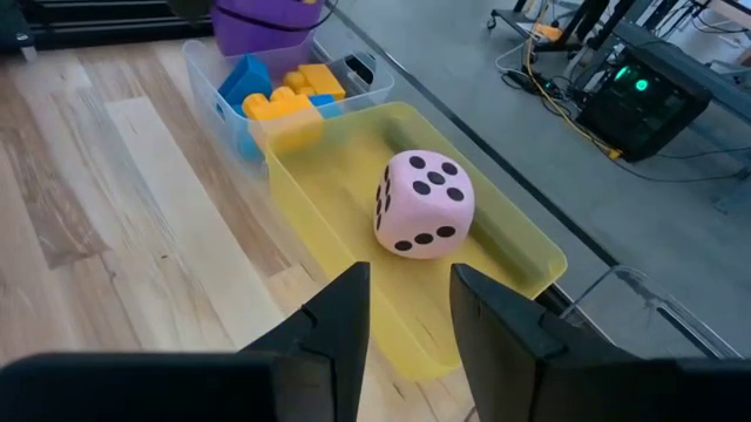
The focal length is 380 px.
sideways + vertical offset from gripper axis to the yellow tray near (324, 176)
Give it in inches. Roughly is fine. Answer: left: 3 in, down: 2 in
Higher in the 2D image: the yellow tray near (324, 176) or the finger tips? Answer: the yellow tray near (324, 176)
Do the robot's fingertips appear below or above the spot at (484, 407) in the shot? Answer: above
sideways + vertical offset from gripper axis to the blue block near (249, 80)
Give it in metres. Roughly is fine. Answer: left: 0.15 m, up: 0.05 m
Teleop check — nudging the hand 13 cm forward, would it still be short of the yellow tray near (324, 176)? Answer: yes
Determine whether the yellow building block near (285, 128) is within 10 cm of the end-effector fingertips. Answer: no
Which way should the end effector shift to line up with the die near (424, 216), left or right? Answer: right
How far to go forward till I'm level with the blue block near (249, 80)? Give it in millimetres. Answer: ~350 mm
